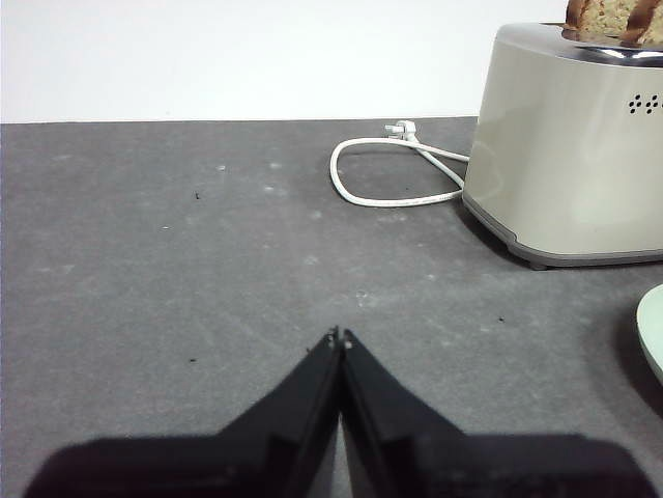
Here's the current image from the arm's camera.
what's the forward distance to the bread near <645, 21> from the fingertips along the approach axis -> About 0.250 m.
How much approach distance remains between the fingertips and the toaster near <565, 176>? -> About 0.241 m.
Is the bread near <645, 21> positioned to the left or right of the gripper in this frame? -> Right.
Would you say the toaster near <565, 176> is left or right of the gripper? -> Right.
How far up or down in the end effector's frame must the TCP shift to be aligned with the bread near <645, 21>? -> Up: 0.107 m.
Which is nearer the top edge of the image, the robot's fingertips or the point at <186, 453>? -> The robot's fingertips.
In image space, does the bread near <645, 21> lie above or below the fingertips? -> Above.
